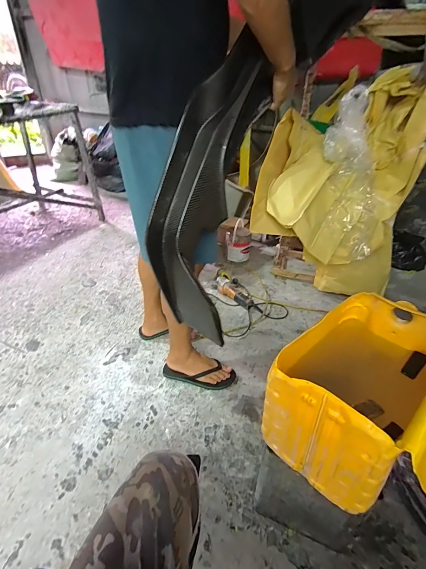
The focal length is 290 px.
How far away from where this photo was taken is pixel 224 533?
0.742 metres

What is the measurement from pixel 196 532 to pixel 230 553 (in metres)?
0.396

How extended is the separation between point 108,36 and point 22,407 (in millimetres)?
1145

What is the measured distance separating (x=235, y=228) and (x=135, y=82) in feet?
4.108

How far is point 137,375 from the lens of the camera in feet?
3.783

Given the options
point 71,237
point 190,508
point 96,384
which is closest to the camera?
point 190,508

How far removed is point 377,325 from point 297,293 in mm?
930

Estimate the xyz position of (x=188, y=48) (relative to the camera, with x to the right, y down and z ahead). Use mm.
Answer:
(-53, -502, 618)

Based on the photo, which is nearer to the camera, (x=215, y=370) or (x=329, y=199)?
(x=215, y=370)

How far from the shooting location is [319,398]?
1.549 feet

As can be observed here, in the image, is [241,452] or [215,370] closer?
[241,452]

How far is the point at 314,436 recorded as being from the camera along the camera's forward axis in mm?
509

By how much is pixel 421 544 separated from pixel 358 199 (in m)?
1.154

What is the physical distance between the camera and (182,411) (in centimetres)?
102.1

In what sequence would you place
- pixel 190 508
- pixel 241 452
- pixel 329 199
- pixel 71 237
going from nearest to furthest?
pixel 190 508, pixel 241 452, pixel 329 199, pixel 71 237

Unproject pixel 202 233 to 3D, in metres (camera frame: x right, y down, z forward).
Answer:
(-0.027, -0.129, 0.737)

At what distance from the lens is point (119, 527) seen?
403 mm

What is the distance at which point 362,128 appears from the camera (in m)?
1.401

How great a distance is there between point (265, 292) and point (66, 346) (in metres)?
1.046

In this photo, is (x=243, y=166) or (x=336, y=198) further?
(x=243, y=166)

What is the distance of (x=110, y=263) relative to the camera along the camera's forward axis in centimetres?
189.7

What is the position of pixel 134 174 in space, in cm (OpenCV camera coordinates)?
(-21.2, -29.7, 78.6)

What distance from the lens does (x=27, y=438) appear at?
3.075 feet
